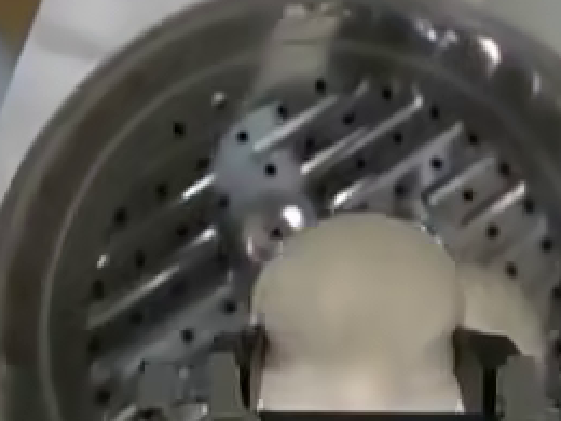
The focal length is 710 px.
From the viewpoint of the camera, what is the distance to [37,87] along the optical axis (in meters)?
0.527

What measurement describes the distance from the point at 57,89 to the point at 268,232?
25.0 centimetres

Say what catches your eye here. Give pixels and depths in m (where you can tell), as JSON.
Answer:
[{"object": "steamer", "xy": [39, 253], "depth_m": 0.318}, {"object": "baozi", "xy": [350, 296]}]

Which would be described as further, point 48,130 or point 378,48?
point 378,48

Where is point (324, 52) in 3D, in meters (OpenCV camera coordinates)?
(0.022, -0.078, 0.346)

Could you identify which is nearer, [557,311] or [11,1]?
[557,311]

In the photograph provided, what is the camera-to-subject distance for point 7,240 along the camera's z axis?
29.4cm

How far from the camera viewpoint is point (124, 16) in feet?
1.766

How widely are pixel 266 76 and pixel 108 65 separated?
8.3 cm

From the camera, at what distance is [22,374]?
30.7cm

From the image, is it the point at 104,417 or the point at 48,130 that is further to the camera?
the point at 104,417

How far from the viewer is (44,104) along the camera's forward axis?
52.5 centimetres

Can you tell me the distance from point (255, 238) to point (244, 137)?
5.3cm

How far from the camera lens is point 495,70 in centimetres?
33.2

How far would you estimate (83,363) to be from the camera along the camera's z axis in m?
0.349

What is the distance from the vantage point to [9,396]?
0.294 m

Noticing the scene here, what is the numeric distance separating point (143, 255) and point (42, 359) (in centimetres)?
6.7

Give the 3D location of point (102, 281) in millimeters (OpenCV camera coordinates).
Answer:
(-87, 35, 356)
